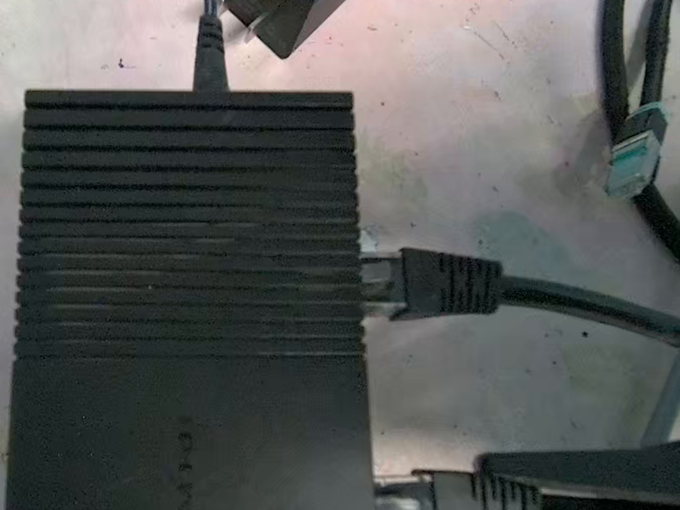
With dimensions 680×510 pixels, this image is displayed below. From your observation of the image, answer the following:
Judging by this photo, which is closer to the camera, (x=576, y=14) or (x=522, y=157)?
(x=522, y=157)

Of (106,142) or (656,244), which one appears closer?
(106,142)

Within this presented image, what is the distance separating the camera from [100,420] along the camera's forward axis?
78 mm

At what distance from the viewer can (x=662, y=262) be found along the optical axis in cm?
24.9

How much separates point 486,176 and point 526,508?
0.138m

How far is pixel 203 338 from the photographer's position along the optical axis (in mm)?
89

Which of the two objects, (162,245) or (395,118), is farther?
(395,118)

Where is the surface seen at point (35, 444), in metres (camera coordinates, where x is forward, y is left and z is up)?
(0.074, 0.051, -0.030)

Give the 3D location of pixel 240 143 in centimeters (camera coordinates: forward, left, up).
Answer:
(10.1, 2.0, 1.9)

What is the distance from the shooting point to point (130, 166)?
3.68 inches

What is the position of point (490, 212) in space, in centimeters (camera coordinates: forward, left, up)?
(21.9, -5.1, 1.2)

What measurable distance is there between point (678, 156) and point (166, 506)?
0.268 m

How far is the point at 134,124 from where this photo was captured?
95 millimetres

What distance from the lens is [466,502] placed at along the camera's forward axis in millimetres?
104

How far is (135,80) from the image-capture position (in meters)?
0.172

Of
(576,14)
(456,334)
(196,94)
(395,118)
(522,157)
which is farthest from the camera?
(576,14)

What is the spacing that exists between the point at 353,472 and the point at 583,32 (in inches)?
9.68

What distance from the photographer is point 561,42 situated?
27.3 cm

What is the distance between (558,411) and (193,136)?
0.159 meters

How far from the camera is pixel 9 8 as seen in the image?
16.1 centimetres

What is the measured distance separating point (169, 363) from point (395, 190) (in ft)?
0.434

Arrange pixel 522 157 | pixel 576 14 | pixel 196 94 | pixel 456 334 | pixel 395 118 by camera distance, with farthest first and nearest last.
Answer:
pixel 576 14, pixel 522 157, pixel 395 118, pixel 456 334, pixel 196 94

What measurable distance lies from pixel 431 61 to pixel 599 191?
83 millimetres
